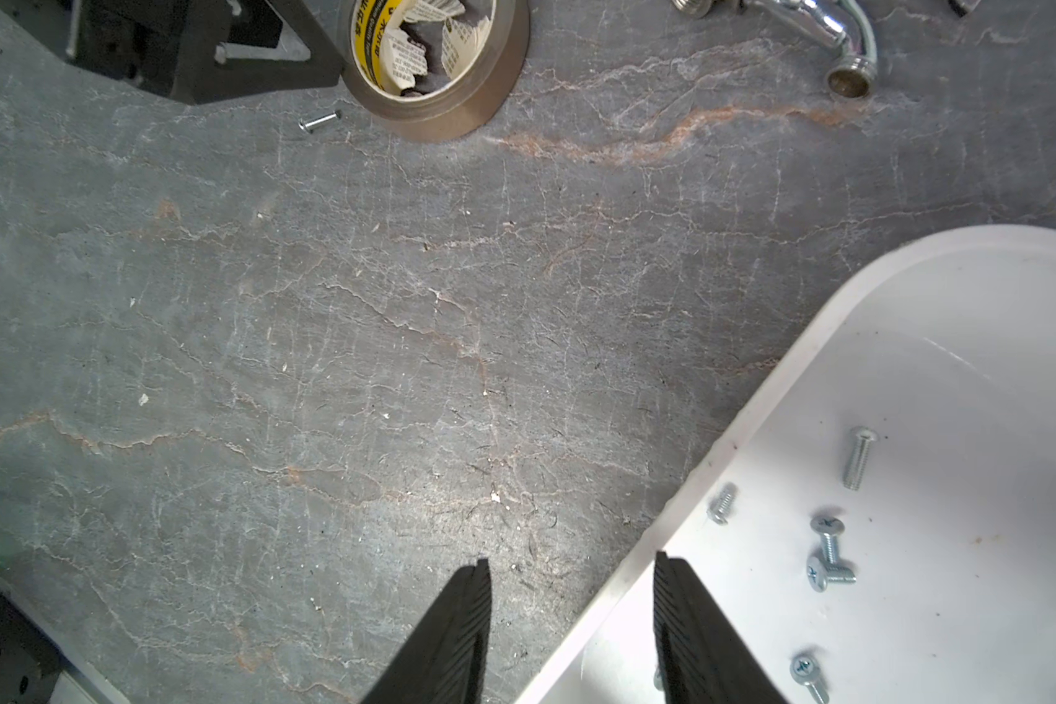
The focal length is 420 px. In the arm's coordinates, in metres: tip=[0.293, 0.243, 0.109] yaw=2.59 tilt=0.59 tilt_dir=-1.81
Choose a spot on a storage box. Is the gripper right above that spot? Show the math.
Storage box: pixel (790, 360)
Spot straight below the gripper: (618, 499)
Error right in the picture ~ 0.055 m
Error up in the picture ~ 0.053 m
Picture right, in the arm's axes = (cos(yaw), sin(yaw)) = (cos(2.59), sin(2.59)) = (-0.852, 0.524)
Picture up, in the arm's axes = (-sin(yaw), cos(yaw)) = (-0.524, -0.852)
Move = error right * picture right + error up * picture up = 0.055 * (-0.852, 0.524) + 0.053 * (-0.524, -0.852) = (-0.075, -0.016) m
Target = tip + move = (0.293, 0.243) + (-0.075, -0.016) = (0.218, 0.227) m
Length of the move = sqrt((-0.075)**2 + (-0.016)**2) = 0.077 m
Lined up (within 0.02 m)? 0.077 >= 0.02, so no
